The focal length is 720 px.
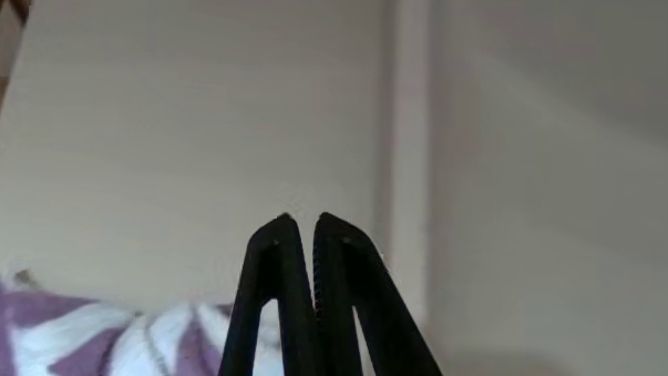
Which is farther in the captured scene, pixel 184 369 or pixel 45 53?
pixel 45 53

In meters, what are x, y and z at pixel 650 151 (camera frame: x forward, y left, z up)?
(0.446, -0.180, 0.019)

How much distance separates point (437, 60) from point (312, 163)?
8.0 cm

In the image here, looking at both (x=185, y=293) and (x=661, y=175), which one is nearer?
(x=185, y=293)

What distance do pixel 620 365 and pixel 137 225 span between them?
25.7 centimetres

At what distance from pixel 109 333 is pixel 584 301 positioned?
24.7 cm

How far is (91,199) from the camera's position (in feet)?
1.228

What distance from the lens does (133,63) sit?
424 millimetres

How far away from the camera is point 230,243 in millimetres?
361

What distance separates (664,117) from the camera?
1.449 feet

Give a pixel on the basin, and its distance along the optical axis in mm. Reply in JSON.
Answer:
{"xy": [640, 251], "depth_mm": 413}

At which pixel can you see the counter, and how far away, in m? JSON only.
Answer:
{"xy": [175, 87], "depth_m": 0.415}

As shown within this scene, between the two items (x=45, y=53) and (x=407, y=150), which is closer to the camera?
(x=407, y=150)

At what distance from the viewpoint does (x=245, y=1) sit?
1.468 ft

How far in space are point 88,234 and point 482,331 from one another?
208 millimetres

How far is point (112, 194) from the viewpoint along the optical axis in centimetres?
37.6

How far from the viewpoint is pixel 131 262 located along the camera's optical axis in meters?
0.354

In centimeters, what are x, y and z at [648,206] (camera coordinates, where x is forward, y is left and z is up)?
(42.8, -17.3, -1.2)

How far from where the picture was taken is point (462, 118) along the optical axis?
0.408 metres
